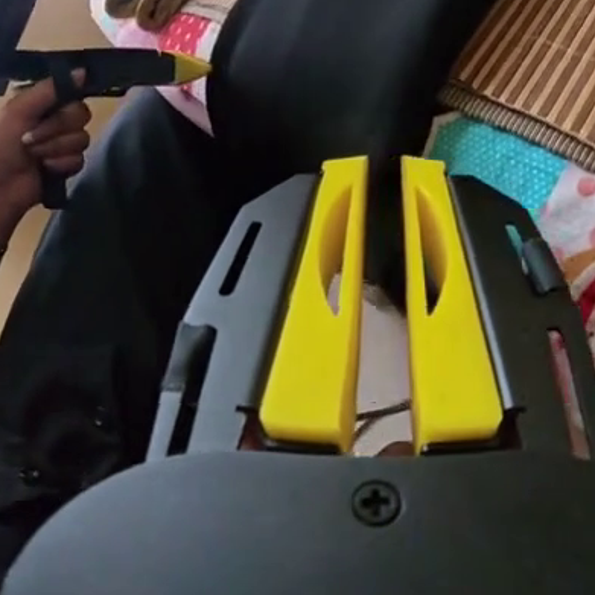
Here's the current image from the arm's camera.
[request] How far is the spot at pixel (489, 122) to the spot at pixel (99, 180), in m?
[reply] ~0.331 m
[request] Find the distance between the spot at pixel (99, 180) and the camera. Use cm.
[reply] ~35.9 cm
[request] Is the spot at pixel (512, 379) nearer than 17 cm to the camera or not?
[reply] yes
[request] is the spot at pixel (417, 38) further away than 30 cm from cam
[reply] no
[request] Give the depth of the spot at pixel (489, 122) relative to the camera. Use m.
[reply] ~0.158 m
